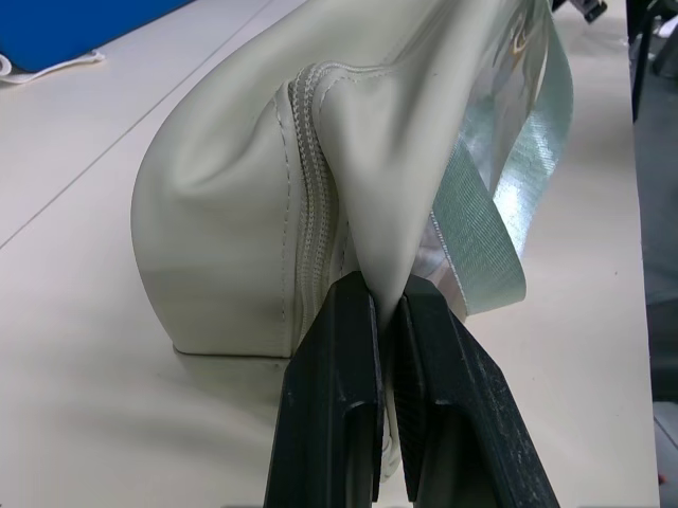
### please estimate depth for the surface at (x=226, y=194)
3.9 inches

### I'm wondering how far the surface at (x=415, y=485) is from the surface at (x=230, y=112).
3.6 inches

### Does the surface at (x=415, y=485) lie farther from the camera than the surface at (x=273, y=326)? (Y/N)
N

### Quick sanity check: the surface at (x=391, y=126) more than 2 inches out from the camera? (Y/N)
Y

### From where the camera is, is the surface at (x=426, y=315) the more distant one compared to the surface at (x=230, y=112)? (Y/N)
N

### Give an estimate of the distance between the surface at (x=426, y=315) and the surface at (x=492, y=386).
0.6 inches

